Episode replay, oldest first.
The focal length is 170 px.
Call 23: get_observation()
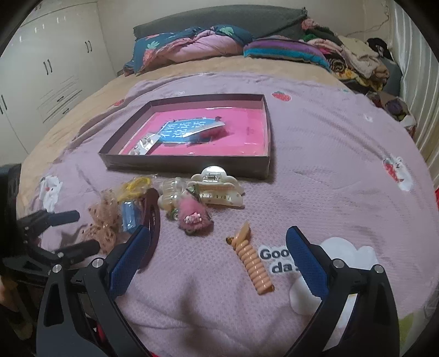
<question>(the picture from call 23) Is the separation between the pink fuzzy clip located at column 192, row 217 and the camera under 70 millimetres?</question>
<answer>No.</answer>
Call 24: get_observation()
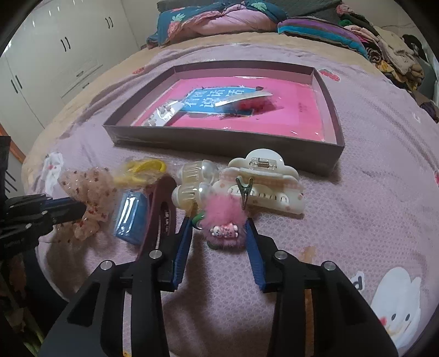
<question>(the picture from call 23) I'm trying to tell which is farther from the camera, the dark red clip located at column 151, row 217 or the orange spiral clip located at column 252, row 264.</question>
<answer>The dark red clip.</answer>
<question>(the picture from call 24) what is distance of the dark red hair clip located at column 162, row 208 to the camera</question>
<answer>132 millimetres.</answer>
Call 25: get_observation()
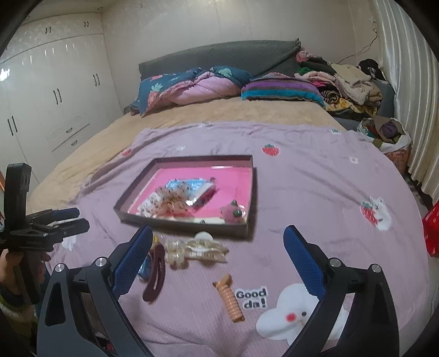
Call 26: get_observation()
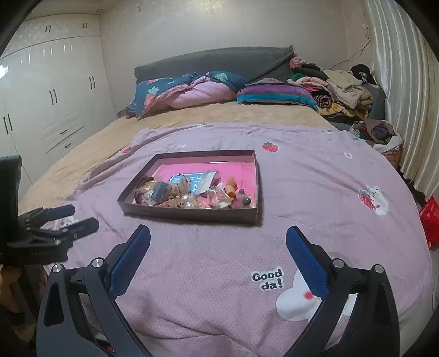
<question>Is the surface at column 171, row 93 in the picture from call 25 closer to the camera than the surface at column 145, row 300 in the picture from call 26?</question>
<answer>No.</answer>
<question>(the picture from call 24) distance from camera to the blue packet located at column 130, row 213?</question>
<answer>121 millimetres.</answer>
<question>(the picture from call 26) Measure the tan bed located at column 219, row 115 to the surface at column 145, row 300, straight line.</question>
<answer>943 millimetres.</answer>
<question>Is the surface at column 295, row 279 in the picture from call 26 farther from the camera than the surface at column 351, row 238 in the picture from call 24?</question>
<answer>Yes.</answer>
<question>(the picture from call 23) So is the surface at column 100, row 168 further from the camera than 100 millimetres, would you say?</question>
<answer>Yes.</answer>
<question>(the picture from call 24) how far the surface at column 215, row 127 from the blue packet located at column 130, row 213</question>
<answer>138 millimetres.</answer>
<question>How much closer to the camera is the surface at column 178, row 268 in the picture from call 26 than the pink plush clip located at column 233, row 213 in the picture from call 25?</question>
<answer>61 millimetres.</answer>
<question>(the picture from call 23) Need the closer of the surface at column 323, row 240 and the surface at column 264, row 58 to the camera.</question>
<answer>The surface at column 323, row 240.</answer>
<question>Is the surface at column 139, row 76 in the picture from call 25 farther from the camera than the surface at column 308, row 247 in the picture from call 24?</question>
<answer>Yes.</answer>
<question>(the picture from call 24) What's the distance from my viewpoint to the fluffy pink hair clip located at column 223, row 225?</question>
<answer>109 millimetres.</answer>
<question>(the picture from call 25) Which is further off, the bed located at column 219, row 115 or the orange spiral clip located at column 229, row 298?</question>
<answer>The bed.</answer>
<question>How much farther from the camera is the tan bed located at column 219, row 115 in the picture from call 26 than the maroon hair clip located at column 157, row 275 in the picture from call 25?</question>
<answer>708 millimetres.</answer>
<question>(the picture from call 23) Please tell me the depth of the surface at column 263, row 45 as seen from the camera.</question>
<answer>839 millimetres.</answer>
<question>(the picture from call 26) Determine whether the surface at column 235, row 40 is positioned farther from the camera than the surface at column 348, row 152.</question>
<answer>Yes.</answer>
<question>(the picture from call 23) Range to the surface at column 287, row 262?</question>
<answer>150 millimetres.</answer>
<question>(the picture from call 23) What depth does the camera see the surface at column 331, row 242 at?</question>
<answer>150 millimetres.</answer>
